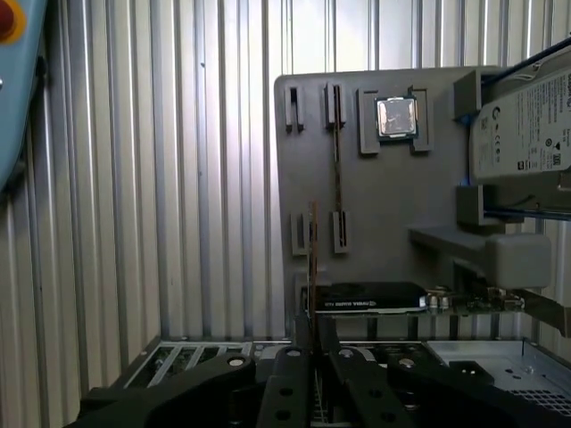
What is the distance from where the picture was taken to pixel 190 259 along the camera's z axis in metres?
0.325

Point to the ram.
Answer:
[312,259]

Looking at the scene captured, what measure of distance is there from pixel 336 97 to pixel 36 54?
0.246 meters

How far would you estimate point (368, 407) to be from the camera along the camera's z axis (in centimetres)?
7.9

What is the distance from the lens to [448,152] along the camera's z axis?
0.314m

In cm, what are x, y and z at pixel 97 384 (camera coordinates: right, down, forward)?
(-17.9, 15.9, 33.1)

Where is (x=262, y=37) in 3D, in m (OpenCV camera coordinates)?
(-0.021, -0.162, 0.314)

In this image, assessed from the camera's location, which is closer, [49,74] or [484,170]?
[484,170]

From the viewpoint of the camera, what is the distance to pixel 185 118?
1.042 feet

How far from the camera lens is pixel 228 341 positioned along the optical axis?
0.330 m

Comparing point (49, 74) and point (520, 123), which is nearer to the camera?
point (520, 123)

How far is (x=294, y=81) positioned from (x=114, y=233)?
0.214 m

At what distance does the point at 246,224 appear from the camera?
324 mm

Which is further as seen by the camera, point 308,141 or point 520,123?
point 308,141

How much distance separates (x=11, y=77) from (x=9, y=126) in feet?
0.125

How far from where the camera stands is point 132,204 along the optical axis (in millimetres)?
322

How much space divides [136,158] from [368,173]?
0.210m

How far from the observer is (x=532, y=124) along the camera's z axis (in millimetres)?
235
